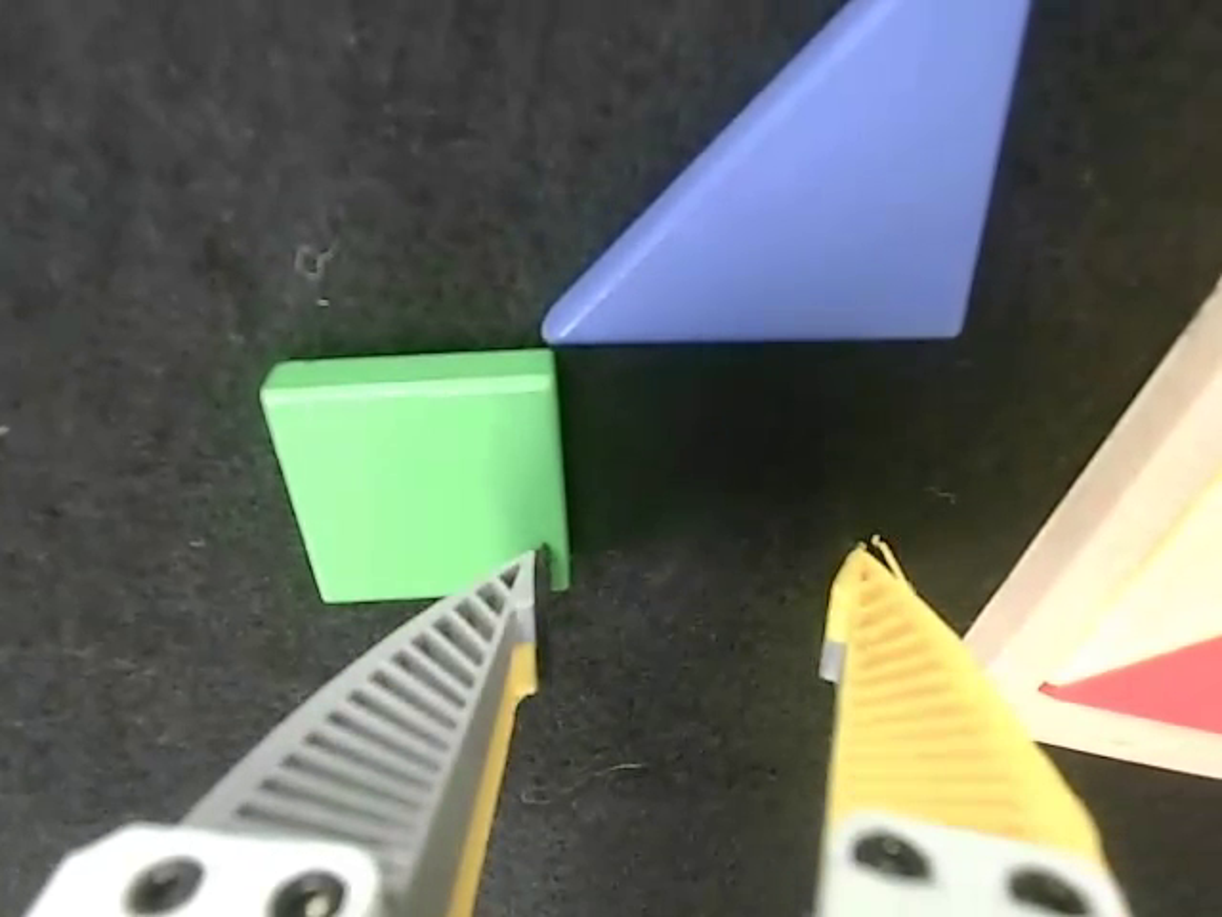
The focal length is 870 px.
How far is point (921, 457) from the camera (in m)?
0.117
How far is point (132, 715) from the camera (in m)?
0.151
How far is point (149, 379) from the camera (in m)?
0.113
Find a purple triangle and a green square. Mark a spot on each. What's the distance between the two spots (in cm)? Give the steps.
Purple triangle: at (820, 193), depth ≈ 9.1 cm
Green square: at (417, 470), depth ≈ 11.0 cm
Offset in the image plane ≈ 5.5 cm
Depth offset = 11.0 - 9.1 = 1.9 cm
Distance = sqrt(offset in the image plane^2 + depth offset^2) = sqrt(5.5^2 + 1.9^2) = 5.8 cm
